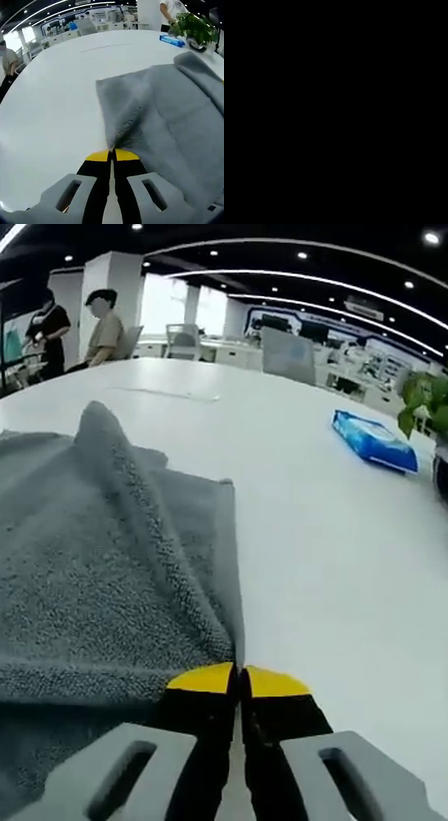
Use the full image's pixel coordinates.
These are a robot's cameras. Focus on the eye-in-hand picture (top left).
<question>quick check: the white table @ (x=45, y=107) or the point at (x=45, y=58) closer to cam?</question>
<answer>white table @ (x=45, y=107)</answer>
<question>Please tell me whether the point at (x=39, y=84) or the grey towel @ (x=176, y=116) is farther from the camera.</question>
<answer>point at (x=39, y=84)</answer>
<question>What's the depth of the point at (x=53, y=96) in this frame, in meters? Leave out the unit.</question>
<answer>0.209</answer>
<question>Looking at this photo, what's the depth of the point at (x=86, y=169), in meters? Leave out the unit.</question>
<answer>0.072</answer>
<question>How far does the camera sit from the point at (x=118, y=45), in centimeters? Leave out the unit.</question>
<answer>38.9</answer>
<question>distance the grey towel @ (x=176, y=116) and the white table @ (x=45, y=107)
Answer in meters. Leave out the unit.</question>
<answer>0.262</answer>
